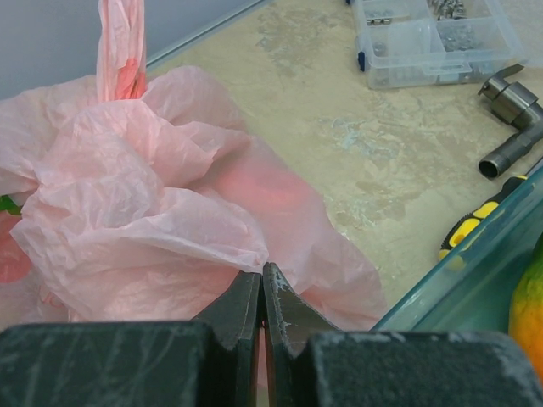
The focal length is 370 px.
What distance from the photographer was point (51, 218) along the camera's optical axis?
0.470ft

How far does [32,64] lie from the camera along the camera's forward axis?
1.312ft

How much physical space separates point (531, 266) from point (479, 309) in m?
0.05

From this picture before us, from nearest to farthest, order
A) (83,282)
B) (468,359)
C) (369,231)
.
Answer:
(468,359), (83,282), (369,231)

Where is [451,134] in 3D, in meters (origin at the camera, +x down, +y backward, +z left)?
(-0.064, -0.341, -0.166)

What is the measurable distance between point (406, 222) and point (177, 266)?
218 mm

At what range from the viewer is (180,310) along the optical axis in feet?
0.47

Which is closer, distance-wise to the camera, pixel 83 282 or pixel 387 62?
pixel 83 282

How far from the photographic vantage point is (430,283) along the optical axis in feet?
0.64

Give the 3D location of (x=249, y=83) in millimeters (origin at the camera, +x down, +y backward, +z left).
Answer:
(-128, -394, 23)

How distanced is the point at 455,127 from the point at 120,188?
31.3 centimetres

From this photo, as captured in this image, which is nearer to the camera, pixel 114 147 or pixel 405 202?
pixel 114 147

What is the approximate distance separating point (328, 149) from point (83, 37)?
1.018ft

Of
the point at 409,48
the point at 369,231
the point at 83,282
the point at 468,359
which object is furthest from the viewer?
the point at 409,48

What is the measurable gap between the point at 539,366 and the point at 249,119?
0.30 metres

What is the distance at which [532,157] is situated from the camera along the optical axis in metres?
0.32

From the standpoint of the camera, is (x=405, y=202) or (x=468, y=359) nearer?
(x=468, y=359)

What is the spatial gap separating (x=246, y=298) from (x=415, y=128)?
307 millimetres

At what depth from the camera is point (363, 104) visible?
36.7cm

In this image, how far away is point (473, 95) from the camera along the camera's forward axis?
362 millimetres

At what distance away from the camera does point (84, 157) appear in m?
0.15

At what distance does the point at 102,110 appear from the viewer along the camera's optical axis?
0.16 meters

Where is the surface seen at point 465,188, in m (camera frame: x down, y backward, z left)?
(-0.012, -0.312, -0.164)
